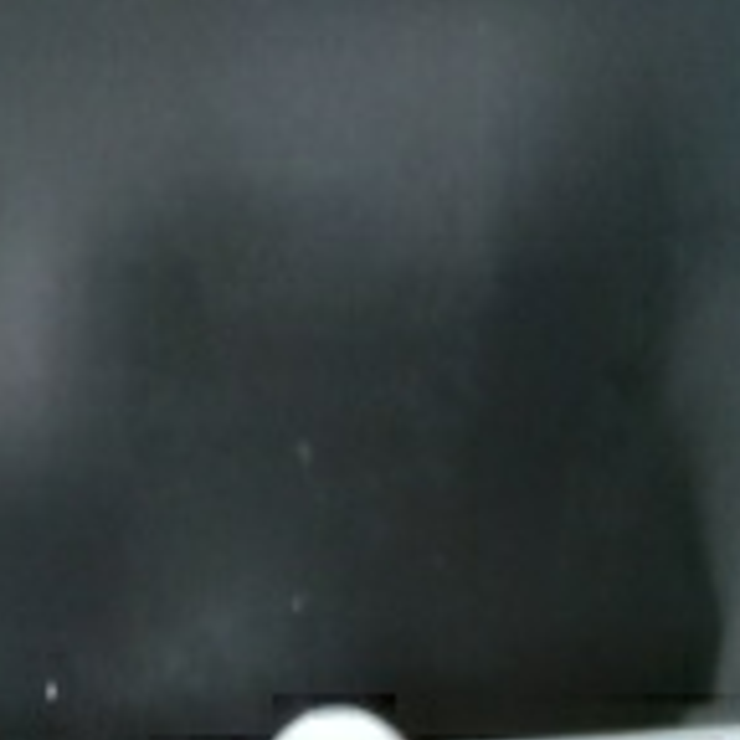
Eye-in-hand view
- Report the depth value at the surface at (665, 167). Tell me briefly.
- Looking through the camera, the surface at (665, 167) is about 9.1 centimeters away.
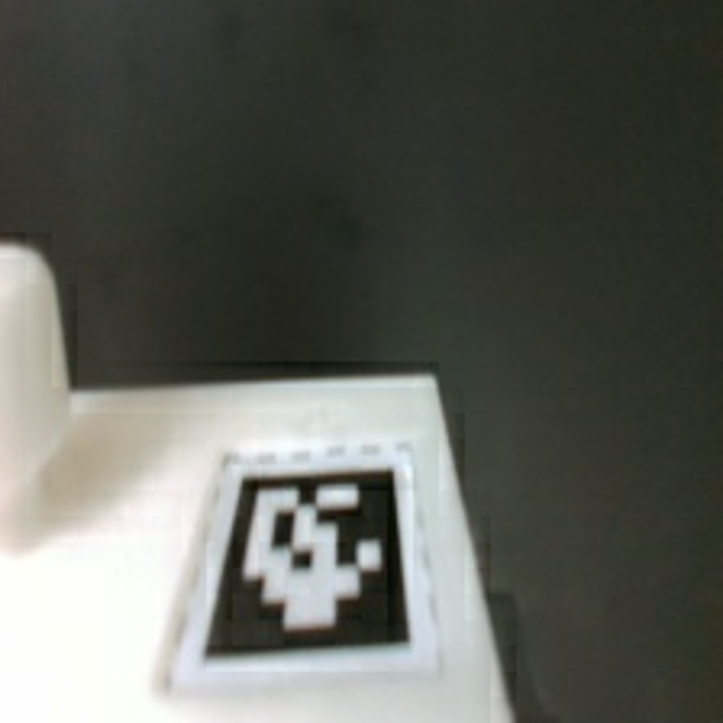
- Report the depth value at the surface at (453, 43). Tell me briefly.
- Looking through the camera, the surface at (453, 43) is about 13.1 centimeters away.
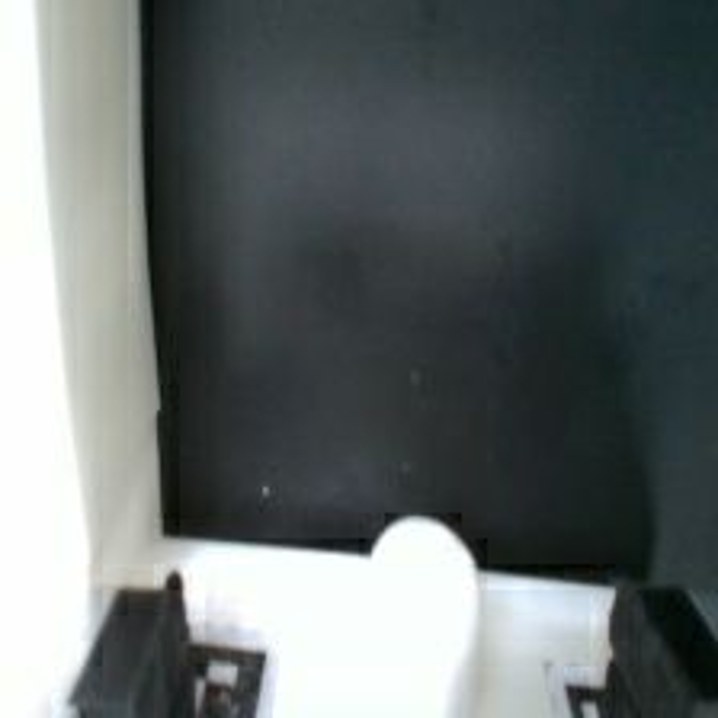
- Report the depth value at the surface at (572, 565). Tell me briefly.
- Looking through the camera, the surface at (572, 565) is about 11.4 centimeters away.
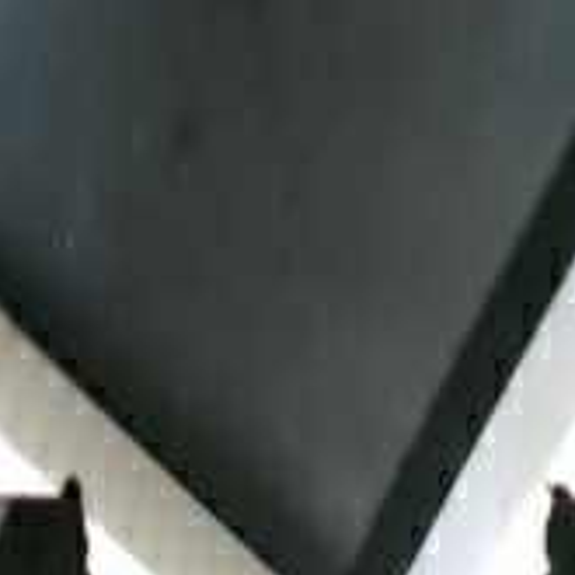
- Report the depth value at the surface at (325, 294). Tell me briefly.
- Looking through the camera, the surface at (325, 294) is about 18.8 centimeters away.
